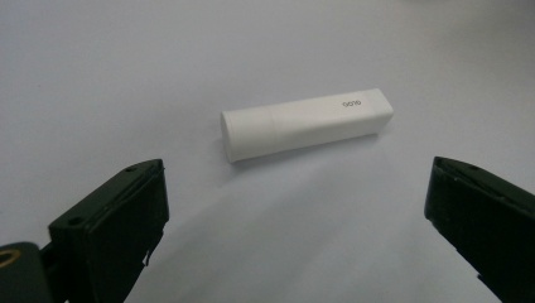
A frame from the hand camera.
The real-world width of the white eraser-like block is close to 0.9 inches.
